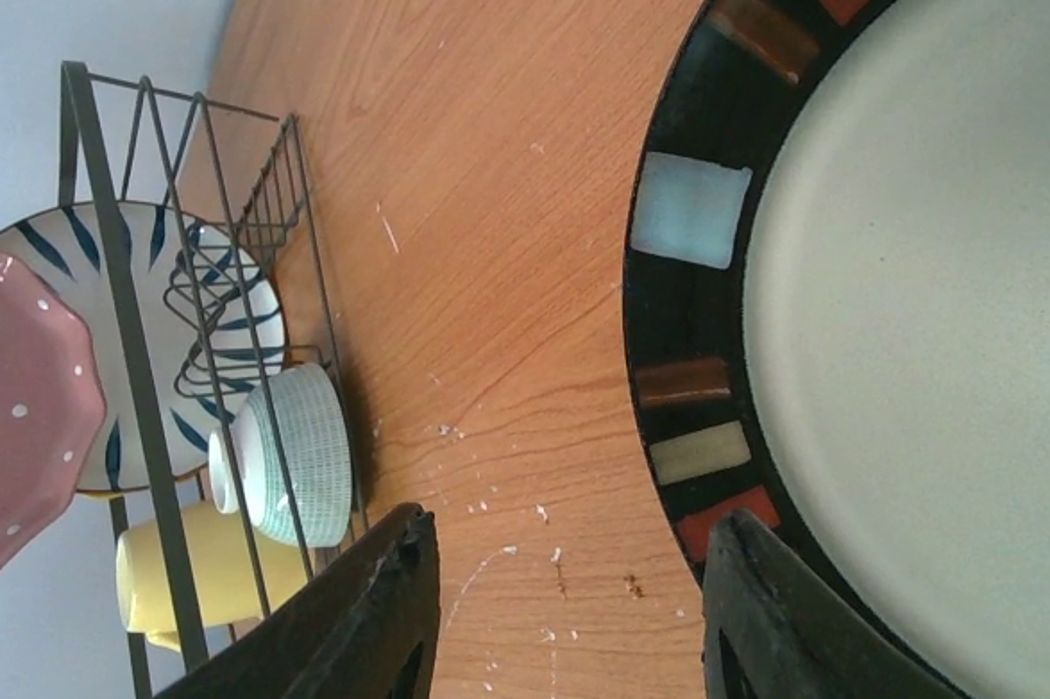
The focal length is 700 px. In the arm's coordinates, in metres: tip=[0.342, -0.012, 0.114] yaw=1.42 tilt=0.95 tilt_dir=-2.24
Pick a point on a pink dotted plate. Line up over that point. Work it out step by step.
Pink dotted plate: pixel (50, 408)
Where the gripper would land: (908, 416)
Error right in the image ≈ -0.397 m
Error up in the image ≈ -0.049 m
Image right, in the arm's axes = (cos(yaw), sin(yaw)) = (cos(1.42), sin(1.42)) = (0.150, 0.989)
Image up, in the arm's axes = (-sin(yaw), cos(yaw)) = (-0.989, 0.150)
Move = error right × image right + error up × image up = -0.397 × (0.150, 0.989) + (-0.049) × (-0.989, 0.150) = (-0.011, -0.400) m
Goal = tip + move = (0.342, -0.012) + (-0.011, -0.400) = (0.331, -0.412) m
Length of the move = √((-0.011)² + (-0.400)²) = 0.400 m
Lined up already (within 0.02 m)? 0.400 ≥ 0.02, so no
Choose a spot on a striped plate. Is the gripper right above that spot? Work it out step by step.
Striped plate: pixel (54, 242)
Where the gripper would land: (908, 416)
Error right in the image ≈ -0.434 m
Error up in the image ≈ 0.042 m
Image right, in the arm's axes = (cos(yaw), sin(yaw)) = (cos(1.42), sin(1.42)) = (0.150, 0.989)
Image up, in the arm's axes = (-sin(yaw), cos(yaw)) = (-0.989, 0.150)
Move = error right × image right + error up × image up = -0.434 × (0.150, 0.989) + 0.042 × (-0.989, 0.150) = (-0.107, -0.423) m
Goal = tip + move = (0.342, -0.012) + (-0.107, -0.423) = (0.235, -0.435) m
Length of the move = √((-0.107)² + (-0.423)²) = 0.436 m
Lined up (within 0.02 m)? 0.436 ≥ 0.02, so no
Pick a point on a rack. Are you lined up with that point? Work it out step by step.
Rack: pixel (204, 286)
Where the gripper would land: (908, 416)
Error right in the image ≈ -0.413 m
Error up in the image ≈ 0.014 m
Image right, in the arm's axes = (cos(yaw), sin(yaw)) = (cos(1.42), sin(1.42)) = (0.150, 0.989)
Image up, in the arm's axes = (-sin(yaw), cos(yaw)) = (-0.989, 0.150)
Move = error right × image right + error up × image up = -0.413 × (0.150, 0.989) + 0.014 × (-0.989, 0.150) = (-0.076, -0.406) m
Goal = tip + move = (0.342, -0.012) + (-0.076, -0.406) = (0.266, -0.418) m
Length of the move = √((-0.076)² + (-0.406)²) = 0.413 m
Lined up (within 0.02 m)? 0.413 ≥ 0.02, so no
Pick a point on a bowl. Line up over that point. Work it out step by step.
Bowl: pixel (308, 426)
Where the gripper would land: (908, 416)
Error right in the image ≈ -0.318 m
Error up in the image ≈ -0.062 m
Image right, in the arm's axes = (cos(yaw), sin(yaw)) = (cos(1.42), sin(1.42)) = (0.150, 0.989)
Image up, in the arm's axes = (-sin(yaw), cos(yaw)) = (-0.989, 0.150)
Move = error right × image right + error up × image up = -0.318 × (0.150, 0.989) + (-0.062) × (-0.989, 0.150) = (0.014, -0.324) m
Goal = tip + move = (0.342, -0.012) + (0.014, -0.324) = (0.356, -0.336) m
Length of the move = √(0.014² + (-0.324)²) = 0.324 m
Lined up already (within 0.02 m)? 0.324 ≥ 0.02, so no
